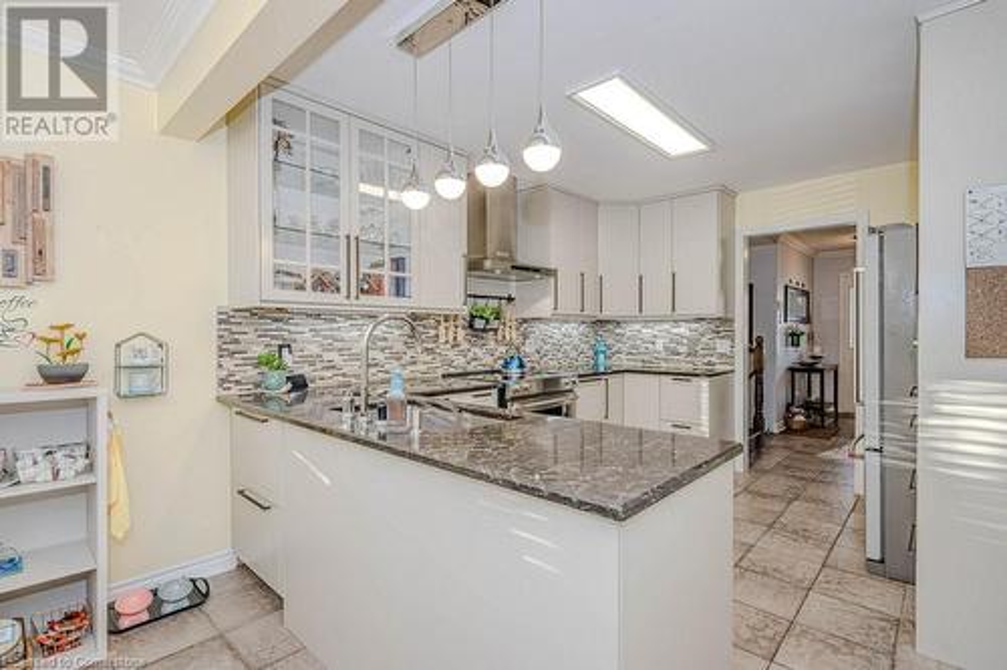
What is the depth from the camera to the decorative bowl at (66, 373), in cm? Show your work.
Opposite edges: (37, 371), (89, 369)
Physical span across the line of sight ≈ 21.2 cm
Span in the image = sqrt((89 - 37)^2 + (371 - 369)^2) = 52 px
Focal length ≈ 490 px
Depth = focal length * physical span / span in the image = 490 * 21.2 / 52 = 199.8 cm
